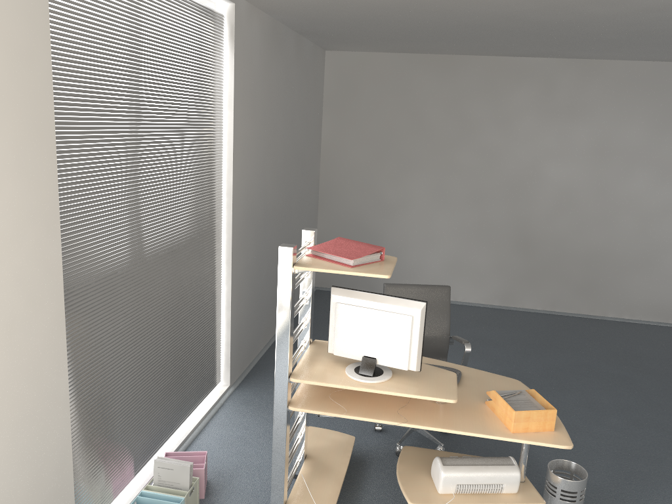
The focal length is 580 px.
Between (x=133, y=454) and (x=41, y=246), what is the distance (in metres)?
1.58

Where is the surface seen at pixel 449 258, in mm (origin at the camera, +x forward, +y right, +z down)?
(7261, 1412, 86)

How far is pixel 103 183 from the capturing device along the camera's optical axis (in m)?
2.80

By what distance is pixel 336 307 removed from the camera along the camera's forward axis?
10.0 feet

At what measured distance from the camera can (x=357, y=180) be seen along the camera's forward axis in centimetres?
727

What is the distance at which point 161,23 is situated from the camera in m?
3.22

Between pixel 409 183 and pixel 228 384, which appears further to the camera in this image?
pixel 409 183

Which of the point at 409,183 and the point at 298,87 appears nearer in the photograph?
the point at 298,87

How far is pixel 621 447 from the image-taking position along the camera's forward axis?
13.6 ft

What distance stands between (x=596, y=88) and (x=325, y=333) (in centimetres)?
410

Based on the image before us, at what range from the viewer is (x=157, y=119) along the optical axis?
326 centimetres

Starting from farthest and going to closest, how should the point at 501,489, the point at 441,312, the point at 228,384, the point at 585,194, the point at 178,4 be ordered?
the point at 585,194 > the point at 228,384 > the point at 441,312 > the point at 178,4 > the point at 501,489

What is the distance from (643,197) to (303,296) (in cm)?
514

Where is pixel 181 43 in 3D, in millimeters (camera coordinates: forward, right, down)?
(3482, -925, -1247)

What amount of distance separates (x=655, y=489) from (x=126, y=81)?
395 cm

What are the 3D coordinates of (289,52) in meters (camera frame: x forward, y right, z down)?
(5.49, -0.44, -1.88)

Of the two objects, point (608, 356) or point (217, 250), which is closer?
point (217, 250)

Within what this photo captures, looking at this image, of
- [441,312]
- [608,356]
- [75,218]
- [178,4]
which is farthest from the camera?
[608,356]

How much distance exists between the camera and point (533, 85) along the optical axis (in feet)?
21.9

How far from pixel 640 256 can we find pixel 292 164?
13.9ft

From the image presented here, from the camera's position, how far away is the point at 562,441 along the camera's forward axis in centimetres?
278

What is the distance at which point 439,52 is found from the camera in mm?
6652

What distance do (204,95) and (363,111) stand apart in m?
3.50
